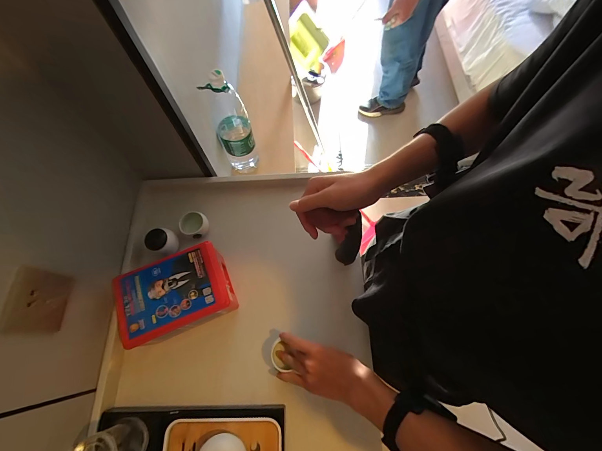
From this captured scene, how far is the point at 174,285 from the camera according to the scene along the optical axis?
20.12 inches

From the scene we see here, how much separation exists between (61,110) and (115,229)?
32.4cm

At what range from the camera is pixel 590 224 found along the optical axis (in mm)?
176

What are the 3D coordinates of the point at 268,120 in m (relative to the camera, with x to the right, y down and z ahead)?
(-0.107, -0.343, 0.911)

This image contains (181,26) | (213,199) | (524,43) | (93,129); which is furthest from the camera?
(524,43)

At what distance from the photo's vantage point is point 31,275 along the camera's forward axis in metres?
0.398

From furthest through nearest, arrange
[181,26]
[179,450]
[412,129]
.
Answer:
[412,129] → [181,26] → [179,450]

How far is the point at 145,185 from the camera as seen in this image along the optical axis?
2.238 ft

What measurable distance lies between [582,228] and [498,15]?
166.7cm

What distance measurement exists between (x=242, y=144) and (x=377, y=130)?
4.475 ft

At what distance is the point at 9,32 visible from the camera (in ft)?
1.123

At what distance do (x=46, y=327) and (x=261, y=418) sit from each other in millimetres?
368

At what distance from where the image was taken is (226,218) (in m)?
0.734

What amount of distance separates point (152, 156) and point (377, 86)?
5.287ft

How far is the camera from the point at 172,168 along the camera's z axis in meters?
0.632

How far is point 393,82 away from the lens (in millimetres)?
1537

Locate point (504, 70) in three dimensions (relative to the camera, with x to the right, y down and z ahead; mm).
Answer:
(957, -728, 1307)

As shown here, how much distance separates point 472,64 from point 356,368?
1705 mm

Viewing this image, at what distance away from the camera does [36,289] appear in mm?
402

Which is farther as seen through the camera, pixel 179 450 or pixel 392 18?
pixel 392 18

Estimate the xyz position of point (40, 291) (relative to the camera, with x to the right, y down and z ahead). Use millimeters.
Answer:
(-381, 97, 407)

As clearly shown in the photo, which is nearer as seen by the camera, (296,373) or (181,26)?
(296,373)

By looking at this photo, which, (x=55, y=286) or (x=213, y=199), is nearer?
(x=55, y=286)
